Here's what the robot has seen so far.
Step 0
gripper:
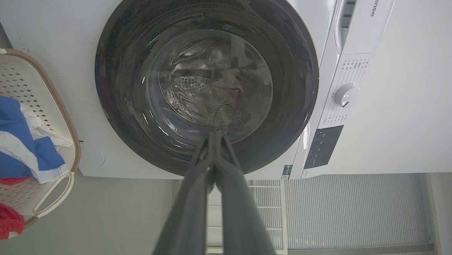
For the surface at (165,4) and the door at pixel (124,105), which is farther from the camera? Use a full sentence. Between the surface at (165,4) and the door at pixel (124,105), the one lying at greater depth is the door at pixel (124,105).
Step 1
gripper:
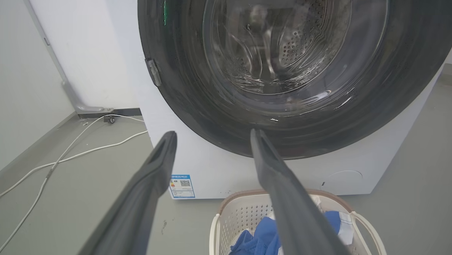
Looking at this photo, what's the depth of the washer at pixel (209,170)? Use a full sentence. The camera is separated from the washer at pixel (209,170) by 0.504 m.
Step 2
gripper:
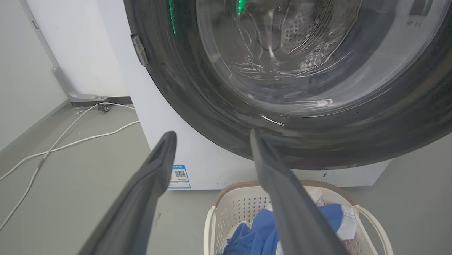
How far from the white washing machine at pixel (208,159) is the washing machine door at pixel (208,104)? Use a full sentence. The washing machine door at pixel (208,104) and the white washing machine at pixel (208,159) sit about 0.179 m from each other.
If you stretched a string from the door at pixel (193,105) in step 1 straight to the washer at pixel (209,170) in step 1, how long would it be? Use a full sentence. From the door at pixel (193,105) in step 1 to the washer at pixel (209,170) in step 1 it is 0.216 m.
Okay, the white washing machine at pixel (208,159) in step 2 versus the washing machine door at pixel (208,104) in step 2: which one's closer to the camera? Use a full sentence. Between the washing machine door at pixel (208,104) in step 2 and the white washing machine at pixel (208,159) in step 2, the nearer to the camera turns out to be the washing machine door.
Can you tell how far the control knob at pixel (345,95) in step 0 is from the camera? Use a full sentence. The control knob at pixel (345,95) in step 0 lies at roughly 0.452 m from the camera.
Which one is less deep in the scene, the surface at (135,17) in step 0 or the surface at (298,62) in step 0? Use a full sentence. Comparing how far the surface at (135,17) in step 0 and the surface at (298,62) in step 0 are from the camera, the nearer is the surface at (135,17) in step 0.
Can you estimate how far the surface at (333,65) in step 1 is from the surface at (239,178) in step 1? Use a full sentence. The straight-line distance between the surface at (239,178) in step 1 and the surface at (333,65) in step 1 is 0.354 m.
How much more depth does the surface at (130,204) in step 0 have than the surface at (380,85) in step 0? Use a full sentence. Subtracting the depth of the surface at (380,85) in step 0 from that of the surface at (130,204) in step 0 gives 0.528 m.
